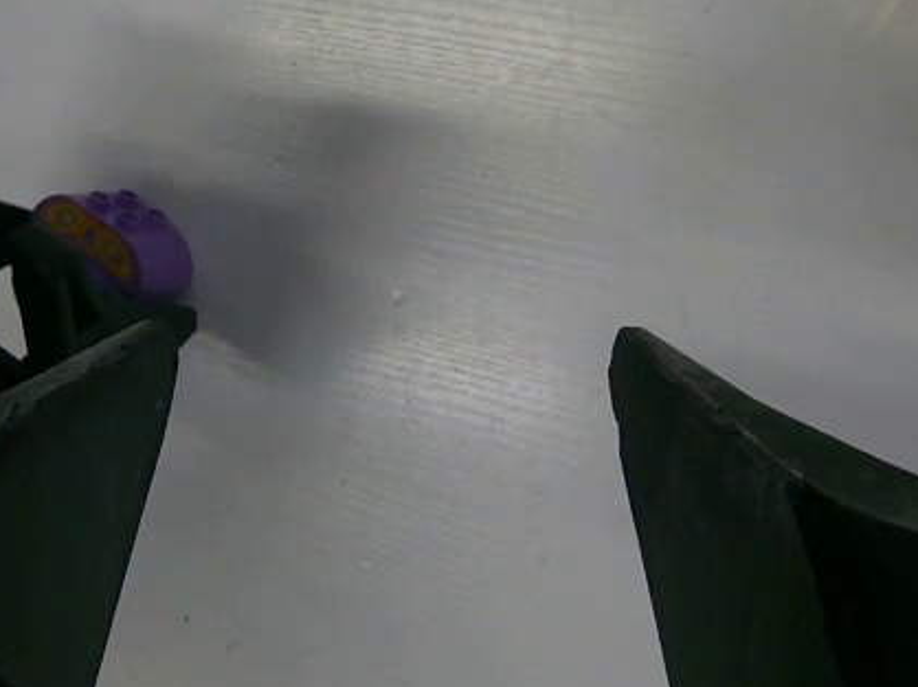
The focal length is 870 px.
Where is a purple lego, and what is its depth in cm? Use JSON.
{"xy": [135, 253], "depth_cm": 33.7}
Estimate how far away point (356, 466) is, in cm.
33.8
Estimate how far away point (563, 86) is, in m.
0.293
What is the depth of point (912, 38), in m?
0.252
